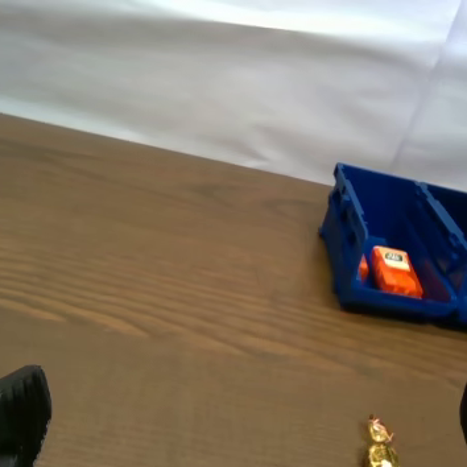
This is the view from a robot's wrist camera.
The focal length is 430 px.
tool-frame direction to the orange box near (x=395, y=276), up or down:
down
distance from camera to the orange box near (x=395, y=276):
39.8 centimeters
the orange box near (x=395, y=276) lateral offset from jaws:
12.0 centimeters to the right
